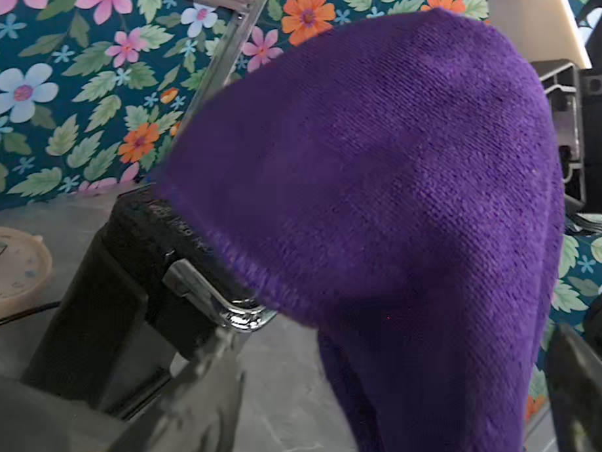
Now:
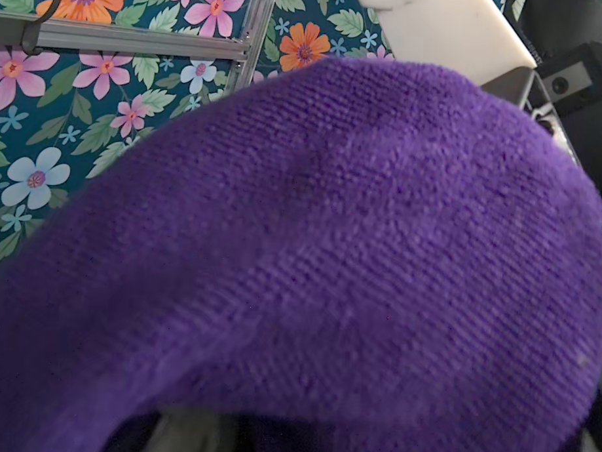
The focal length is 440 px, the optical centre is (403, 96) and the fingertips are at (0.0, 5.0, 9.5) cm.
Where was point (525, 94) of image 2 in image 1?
[554, 73]
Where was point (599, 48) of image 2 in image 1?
out of view
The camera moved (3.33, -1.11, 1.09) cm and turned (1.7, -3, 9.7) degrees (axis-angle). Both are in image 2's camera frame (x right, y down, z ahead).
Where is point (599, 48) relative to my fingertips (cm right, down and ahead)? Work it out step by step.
Match in image 1: out of view, so can't triangulate
Estimated depth ≈ 15.5 cm
Right of the camera = (x - centre x) × depth / focal length = (599 - 403) × 15.5 / 440 = 6.9 cm
Down from the camera = (y - centre y) × depth / focal length = (48 - 96) × 15.5 / 440 = -1.7 cm
Offset = (right, down, depth) - fingertips = (6.9, -1.7, 15.5) - (0.0, 5.0, 9.5) = (6.9, -6.7, 6.0) cm
Would the fingertips close on that exact spot? no
